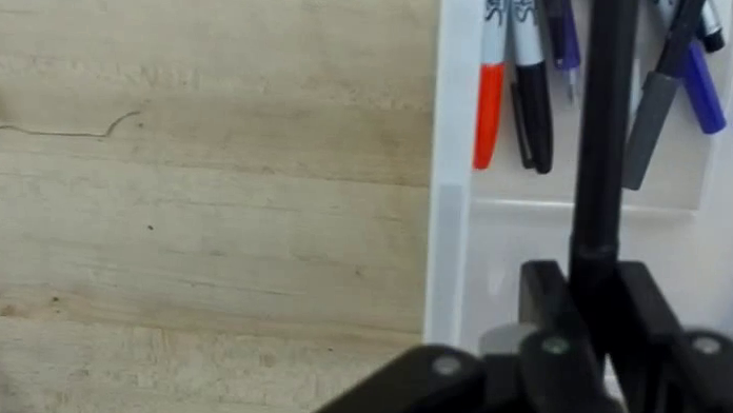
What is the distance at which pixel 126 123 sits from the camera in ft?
1.202

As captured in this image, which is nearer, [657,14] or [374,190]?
[657,14]

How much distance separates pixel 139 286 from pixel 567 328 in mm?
310

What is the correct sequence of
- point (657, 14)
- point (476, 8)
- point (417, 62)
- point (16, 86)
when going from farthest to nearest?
1. point (16, 86)
2. point (417, 62)
3. point (657, 14)
4. point (476, 8)

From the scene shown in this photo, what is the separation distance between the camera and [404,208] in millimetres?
369

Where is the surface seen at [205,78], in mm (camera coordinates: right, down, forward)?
(-70, -56, 353)

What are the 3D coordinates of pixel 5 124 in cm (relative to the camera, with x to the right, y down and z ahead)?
(-16.2, -3.7, 37.3)

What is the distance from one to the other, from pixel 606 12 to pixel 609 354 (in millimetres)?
71

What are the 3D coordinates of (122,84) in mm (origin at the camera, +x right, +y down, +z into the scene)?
(-107, -54, 359)

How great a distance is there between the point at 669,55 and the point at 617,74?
174 millimetres

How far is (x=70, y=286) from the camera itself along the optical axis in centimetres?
40.7

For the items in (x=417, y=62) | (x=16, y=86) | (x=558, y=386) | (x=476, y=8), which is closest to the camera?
(x=558, y=386)

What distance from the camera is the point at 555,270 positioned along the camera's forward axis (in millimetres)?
157

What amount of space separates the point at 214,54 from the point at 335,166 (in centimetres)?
7.2

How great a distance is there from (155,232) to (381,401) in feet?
0.979

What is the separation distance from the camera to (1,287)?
41.1cm

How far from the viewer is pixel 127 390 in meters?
0.432

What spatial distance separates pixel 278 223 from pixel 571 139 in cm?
14.5

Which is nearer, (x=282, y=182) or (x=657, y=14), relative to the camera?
(x=657, y=14)

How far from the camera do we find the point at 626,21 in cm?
14.4

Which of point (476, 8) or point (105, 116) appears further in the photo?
point (105, 116)

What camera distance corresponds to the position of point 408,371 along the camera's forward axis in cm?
11.7

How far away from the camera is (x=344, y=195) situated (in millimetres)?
370
